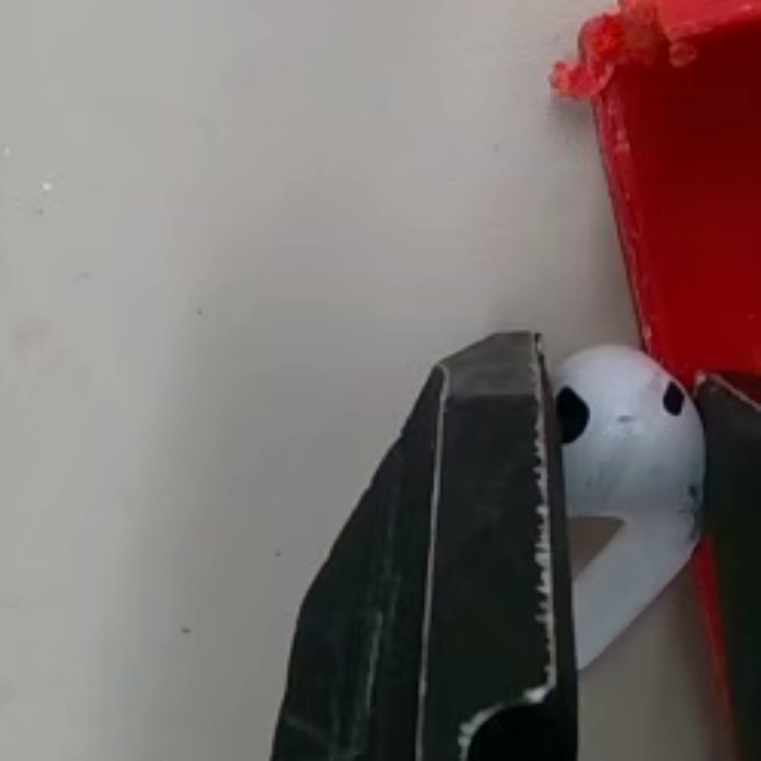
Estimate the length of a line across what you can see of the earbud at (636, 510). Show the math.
Physical size: about 2.3 cm
Edge pixels: (623, 347), (644, 606)
Size in pixels = sqrt((644 - 623)^2 + (606 - 347)^2) = 260 px
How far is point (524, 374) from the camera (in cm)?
9.0
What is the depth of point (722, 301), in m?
0.104
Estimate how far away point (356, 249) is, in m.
0.099
